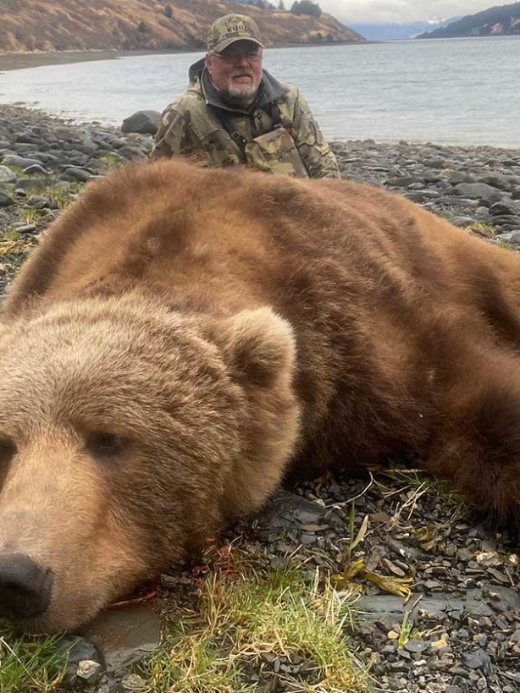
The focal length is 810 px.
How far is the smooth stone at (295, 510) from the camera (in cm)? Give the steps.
Endpoints: (259, 513), (325, 513)
True size ≈ 21.0 cm
Apparent size = 325 − 259 = 66 px
Distance = focal length × true size ÷ apparent size = 810 × 21.0 ÷ 66 = 257.7 cm
